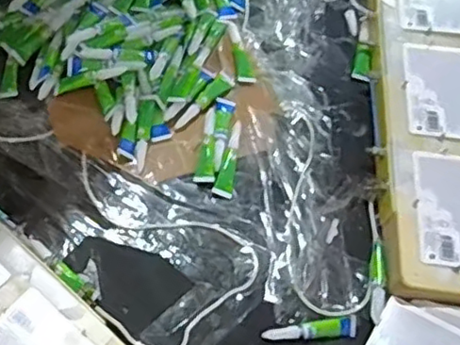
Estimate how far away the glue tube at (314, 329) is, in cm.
54.6
